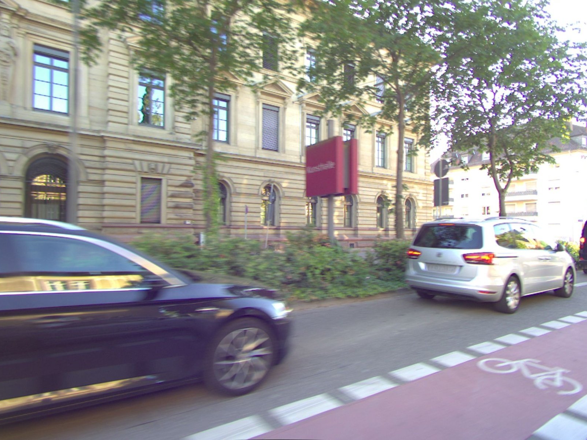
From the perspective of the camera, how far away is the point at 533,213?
4816 cm

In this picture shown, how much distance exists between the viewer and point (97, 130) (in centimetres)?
1584

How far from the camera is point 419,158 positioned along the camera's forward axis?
31867mm

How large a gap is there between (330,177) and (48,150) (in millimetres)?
13352

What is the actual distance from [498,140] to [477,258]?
11.4 metres

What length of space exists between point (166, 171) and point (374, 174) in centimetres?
1628

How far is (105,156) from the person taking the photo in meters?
16.2

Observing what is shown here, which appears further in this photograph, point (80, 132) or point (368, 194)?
point (368, 194)

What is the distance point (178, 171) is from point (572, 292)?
16.1 m

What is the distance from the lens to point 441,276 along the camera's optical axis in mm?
6766

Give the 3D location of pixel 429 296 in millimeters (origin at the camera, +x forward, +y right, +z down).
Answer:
(7981, 2962, 1599)

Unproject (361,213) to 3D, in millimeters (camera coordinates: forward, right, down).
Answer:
(27269, 5048, -473)

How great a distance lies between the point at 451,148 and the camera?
16.5m

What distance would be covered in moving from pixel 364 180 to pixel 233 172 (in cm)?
1101

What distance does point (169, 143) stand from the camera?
17.8 metres

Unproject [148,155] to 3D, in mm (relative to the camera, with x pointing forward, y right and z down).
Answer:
(17254, -7008, -3014)

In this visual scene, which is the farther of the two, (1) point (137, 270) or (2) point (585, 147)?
(2) point (585, 147)

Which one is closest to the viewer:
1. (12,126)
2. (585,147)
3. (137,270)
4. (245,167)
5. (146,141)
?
(137,270)

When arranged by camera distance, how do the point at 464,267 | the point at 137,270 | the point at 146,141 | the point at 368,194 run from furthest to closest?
1. the point at 368,194
2. the point at 146,141
3. the point at 464,267
4. the point at 137,270

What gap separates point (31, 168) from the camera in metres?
17.6

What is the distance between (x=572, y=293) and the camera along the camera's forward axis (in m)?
8.69

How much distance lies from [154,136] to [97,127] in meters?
2.45

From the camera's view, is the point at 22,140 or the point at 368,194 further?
the point at 368,194
